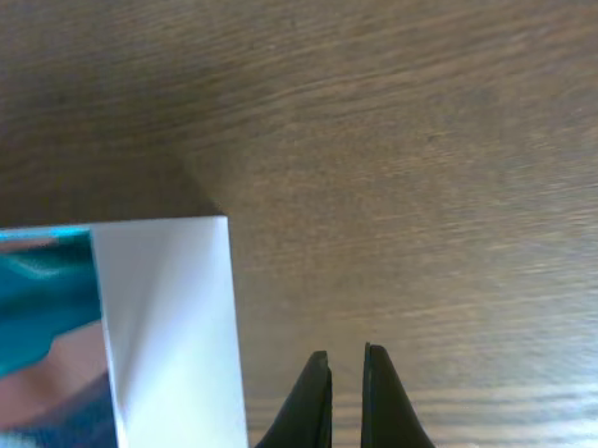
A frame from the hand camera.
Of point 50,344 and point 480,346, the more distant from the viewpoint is point 480,346.
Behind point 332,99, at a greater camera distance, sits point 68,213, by 4.1 centimeters.
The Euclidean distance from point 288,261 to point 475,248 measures 9.0 centimeters.
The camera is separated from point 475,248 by 18.7 centimeters.
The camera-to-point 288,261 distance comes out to 21.0 centimeters.
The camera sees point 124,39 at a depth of 22.5 centimeters.
